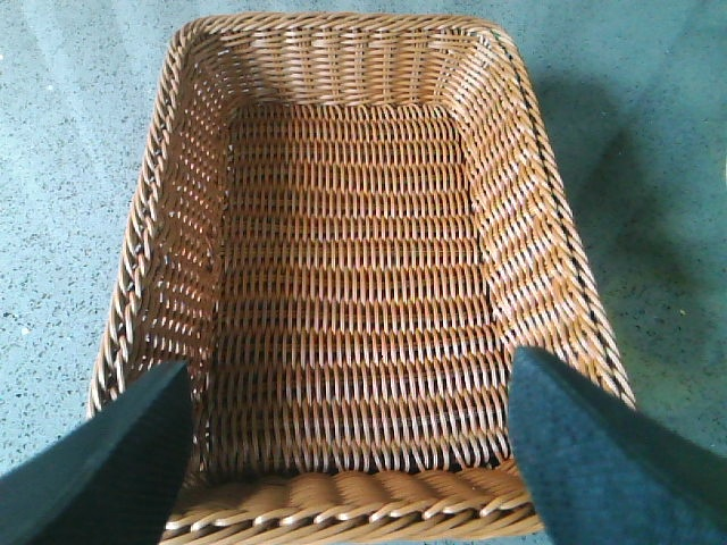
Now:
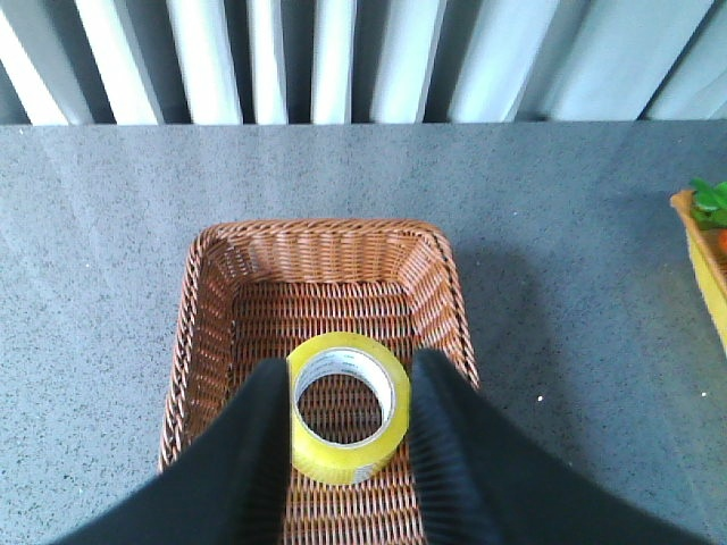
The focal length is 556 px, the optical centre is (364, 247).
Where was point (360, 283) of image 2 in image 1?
[394, 106]
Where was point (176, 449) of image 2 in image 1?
[144, 254]
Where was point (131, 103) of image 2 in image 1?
out of view
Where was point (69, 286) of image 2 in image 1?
[26, 108]
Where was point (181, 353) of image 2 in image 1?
[155, 147]
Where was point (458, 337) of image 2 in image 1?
[531, 140]
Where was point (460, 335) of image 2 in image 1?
[534, 137]
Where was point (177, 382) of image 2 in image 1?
[149, 178]
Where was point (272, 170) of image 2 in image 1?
out of view
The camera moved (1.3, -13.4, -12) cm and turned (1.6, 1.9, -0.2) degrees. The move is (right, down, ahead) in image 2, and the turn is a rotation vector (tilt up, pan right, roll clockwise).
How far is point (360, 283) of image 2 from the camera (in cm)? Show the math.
Match in image 1: (394, 106)
Lens distortion: small
Without the rotation = (394, 106) rotated by (-1.6, -1.9, 0.2) degrees = (376, 123)
Parallax in y = 123 - 283 = -160 px
Pixels from centre = 123 - 247 = -124 px
Depth = (focal length * move down - pixels from centre * move ahead) / parallax = (556 * (-13.4) - (-124) * (-12)) / (-160) = (-7450.4 - 1488) / (-160) = -8938.4 / (-160) = 55.9 cm
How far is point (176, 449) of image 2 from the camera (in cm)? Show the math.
Match in image 1: (144, 254)
Lens distortion: small
Without the rotation = (144, 254) rotated by (-1.6, -1.9, 0.2) degrees = (122, 269)
Parallax in y = 269 - 449 = -180 px
Pixels from centre = 269 - 247 = 22 px
Depth = (focal length * move down - pixels from centre * move ahead) / parallax = (556 * (-13.4) - 22 * (-12)) / (-180) = (-7450.4 - (-264)) / (-180) = -7186.4 / (-180) = 39.9 cm
